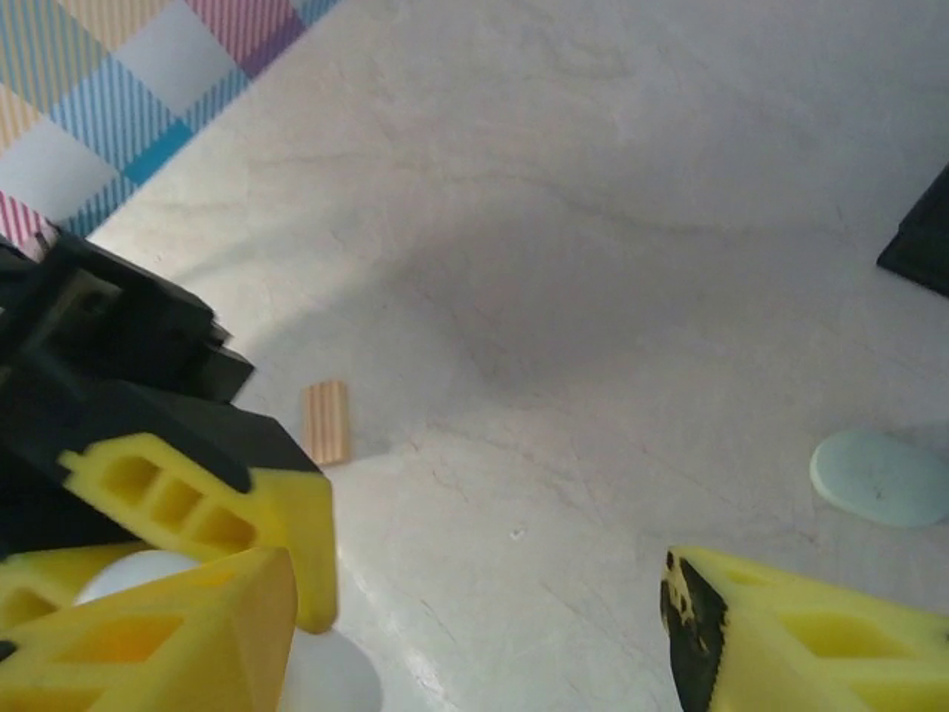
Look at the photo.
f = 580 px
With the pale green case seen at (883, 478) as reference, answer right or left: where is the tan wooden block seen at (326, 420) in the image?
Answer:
Left.
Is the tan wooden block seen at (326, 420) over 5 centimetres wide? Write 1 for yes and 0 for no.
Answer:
0
